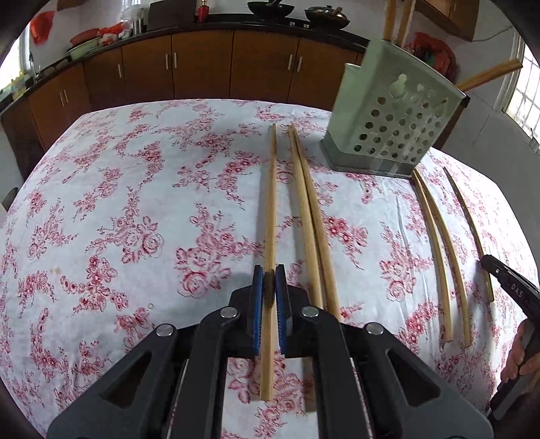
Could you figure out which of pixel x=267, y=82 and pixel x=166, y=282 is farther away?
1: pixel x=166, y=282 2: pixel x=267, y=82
2
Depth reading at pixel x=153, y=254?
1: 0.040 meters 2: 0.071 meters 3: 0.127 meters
3
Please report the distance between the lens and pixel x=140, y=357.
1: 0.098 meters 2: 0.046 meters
2
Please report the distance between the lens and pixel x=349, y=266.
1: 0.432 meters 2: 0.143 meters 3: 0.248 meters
2
